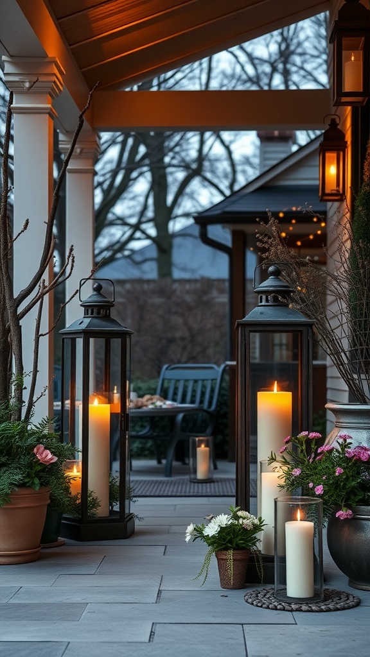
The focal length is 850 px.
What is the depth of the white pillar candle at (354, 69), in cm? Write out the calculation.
Opposite edges: (353, 52), (352, 91)
Real span ≈ 22.5 cm
Span in pixels = sqrt((353 - 352)^2 + (91 - 52)^2) = 39 px
Distance from the camera = focal length * real span / span in pixels = 850 * 22.5 / 39 = 490.4 cm
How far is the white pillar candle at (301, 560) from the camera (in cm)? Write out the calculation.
Opposite edges: (298, 511), (298, 598)
Real span ≈ 32.8 cm
Span in pixels = 598 - 511 = 87 px
Distance from the camera = focal length * real span / span in pixels = 850 * 32.8 / 87 = 320.5 cm
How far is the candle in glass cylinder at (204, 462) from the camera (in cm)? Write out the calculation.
Opposite edges: (203, 444), (203, 479)
Real span ≈ 29.8 cm
Span in pixels = 479 - 444 = 35 px
Distance from the camera = focal length * real span / span in pixels = 850 * 29.8 / 35 = 723.7 cm
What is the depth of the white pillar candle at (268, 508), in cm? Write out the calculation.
Opposite edges: (270, 472), (270, 555)
Real span ≈ 35.2 cm
Span in pixels = 555 - 472 = 83 px
Distance from the camera = focal length * real span / span in pixels = 850 * 35.2 / 83 = 360.5 cm
